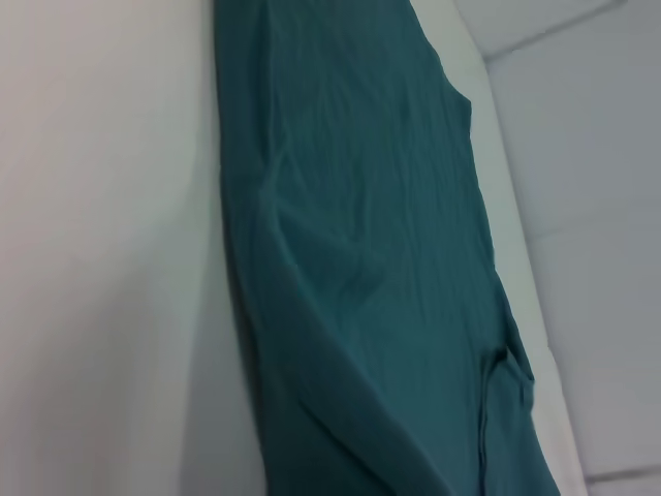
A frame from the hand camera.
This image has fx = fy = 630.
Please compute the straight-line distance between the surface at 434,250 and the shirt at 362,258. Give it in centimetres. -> 19.3cm
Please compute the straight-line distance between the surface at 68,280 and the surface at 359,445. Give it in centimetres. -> 12.8cm
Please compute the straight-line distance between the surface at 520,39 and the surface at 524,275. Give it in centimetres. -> 45.9cm
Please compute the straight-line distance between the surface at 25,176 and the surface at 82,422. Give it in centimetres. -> 7.4cm
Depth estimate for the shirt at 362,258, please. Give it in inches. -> 13.7in
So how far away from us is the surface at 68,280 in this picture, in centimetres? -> 19.0cm
